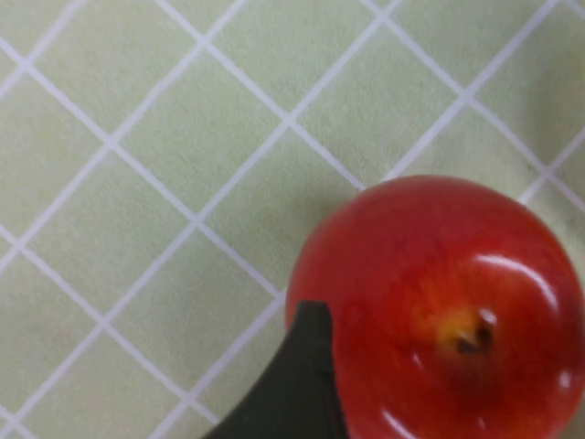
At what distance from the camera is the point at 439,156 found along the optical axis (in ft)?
0.630

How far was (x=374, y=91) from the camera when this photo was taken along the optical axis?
19.1 cm

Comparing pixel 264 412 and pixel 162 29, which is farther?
pixel 162 29

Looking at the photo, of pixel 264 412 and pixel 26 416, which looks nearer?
pixel 264 412

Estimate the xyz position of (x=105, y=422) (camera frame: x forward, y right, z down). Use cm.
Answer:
(19.5, -6.4, 6.6)

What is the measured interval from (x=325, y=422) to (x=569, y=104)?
169 millimetres

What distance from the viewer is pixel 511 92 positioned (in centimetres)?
19.1

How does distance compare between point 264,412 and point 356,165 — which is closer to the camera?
point 264,412

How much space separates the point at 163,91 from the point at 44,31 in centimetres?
4.5

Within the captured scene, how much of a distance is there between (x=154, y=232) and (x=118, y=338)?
3.9 centimetres

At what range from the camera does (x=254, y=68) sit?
0.190m

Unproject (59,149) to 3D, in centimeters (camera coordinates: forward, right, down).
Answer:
(19.2, -7.9, -2.8)

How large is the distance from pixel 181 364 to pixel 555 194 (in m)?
0.142

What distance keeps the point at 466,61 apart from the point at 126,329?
14.9cm

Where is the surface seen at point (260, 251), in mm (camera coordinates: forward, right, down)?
(193, -10, 7)

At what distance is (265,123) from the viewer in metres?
0.191

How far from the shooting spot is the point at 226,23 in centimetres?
19.0

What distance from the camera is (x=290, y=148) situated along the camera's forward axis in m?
0.191

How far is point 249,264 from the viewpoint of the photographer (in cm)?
19.4

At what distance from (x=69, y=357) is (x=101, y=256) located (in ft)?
0.121

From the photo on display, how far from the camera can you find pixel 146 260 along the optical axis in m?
0.194
